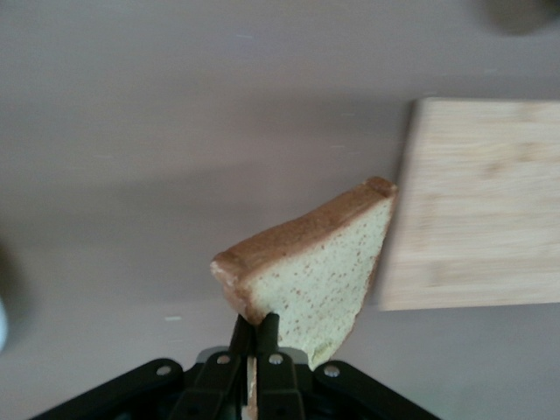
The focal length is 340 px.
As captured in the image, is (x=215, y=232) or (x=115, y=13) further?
(x=215, y=232)

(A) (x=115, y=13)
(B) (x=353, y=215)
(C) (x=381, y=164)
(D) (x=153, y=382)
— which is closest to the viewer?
(D) (x=153, y=382)

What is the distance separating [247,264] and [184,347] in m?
0.319

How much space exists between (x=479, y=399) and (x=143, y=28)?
2.126ft

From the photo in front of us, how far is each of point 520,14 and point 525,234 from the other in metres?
0.216

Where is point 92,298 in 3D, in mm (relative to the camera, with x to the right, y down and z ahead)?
(-205, 94, 362)

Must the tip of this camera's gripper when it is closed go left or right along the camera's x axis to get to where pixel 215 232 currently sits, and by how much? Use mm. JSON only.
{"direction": "left", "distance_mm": 56}

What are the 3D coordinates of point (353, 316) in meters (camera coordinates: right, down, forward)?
(0.051, 0.075, 0.242)

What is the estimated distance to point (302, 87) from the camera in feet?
0.929

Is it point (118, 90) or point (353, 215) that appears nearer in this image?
point (353, 215)

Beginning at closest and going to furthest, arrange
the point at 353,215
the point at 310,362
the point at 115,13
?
the point at 353,215 < the point at 310,362 < the point at 115,13

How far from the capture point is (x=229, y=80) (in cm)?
27.6

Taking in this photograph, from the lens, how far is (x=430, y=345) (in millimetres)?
448

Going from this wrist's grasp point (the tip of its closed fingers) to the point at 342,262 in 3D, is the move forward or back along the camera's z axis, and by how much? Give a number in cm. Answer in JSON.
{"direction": "forward", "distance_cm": 2.3}

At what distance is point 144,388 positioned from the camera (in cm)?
10.1

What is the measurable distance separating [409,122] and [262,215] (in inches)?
6.39

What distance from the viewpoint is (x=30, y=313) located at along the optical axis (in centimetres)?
36.3

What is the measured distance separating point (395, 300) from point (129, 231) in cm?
29.6

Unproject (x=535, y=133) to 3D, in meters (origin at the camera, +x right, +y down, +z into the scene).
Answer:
(0.232, -0.072, 0.307)

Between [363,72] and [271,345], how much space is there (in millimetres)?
238

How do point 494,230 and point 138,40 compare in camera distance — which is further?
point 494,230

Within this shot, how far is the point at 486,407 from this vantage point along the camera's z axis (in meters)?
0.529

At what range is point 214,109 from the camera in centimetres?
28.5

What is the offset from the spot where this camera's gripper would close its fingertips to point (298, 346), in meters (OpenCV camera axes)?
(0.020, 0.017, 0.027)

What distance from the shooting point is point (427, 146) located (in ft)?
0.993

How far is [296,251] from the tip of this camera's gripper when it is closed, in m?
0.046

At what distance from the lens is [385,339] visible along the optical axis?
0.435 meters
